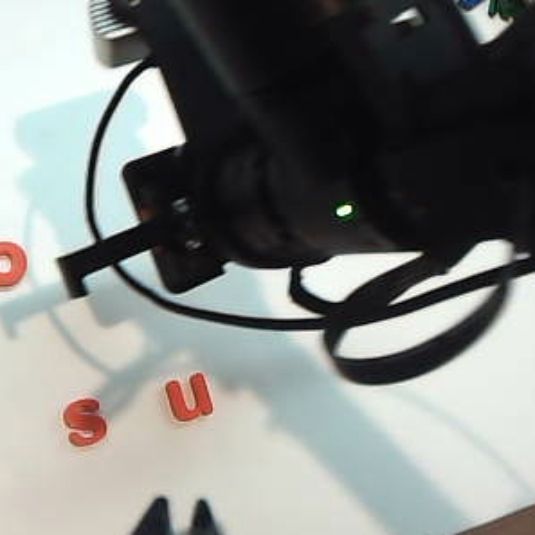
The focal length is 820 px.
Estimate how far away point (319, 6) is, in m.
0.218
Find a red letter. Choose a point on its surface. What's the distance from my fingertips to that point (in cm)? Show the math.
Where the fingertips would meet: pixel (178, 530), depth ~ 9.5 cm
Red letter: pixel (81, 415), depth ~ 42.7 cm
Forward = object depth - fingertip depth = 42.7 - 9.5 = 33.2 cm
Right of the fingertips ~ -8.3 cm
Down from the fingertips ~ 7.3 cm
Distance = sqrt(forward**2 + right**2 + down**2) = sqrt(33.2**2 + (-8.3)**2 + 7.3**2) = 35.0 cm
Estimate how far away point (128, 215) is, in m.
0.485
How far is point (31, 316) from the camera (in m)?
0.440
